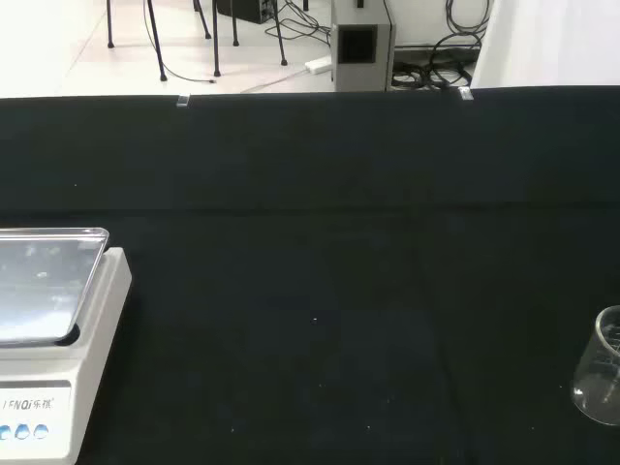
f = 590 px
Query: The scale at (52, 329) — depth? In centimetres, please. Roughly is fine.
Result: 55
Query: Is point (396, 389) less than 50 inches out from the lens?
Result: Yes
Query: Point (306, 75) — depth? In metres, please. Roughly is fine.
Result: 2.71
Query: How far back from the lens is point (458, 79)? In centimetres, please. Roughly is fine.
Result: 256
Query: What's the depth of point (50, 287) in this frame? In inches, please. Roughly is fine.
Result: 23
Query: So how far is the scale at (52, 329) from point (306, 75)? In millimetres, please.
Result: 2319
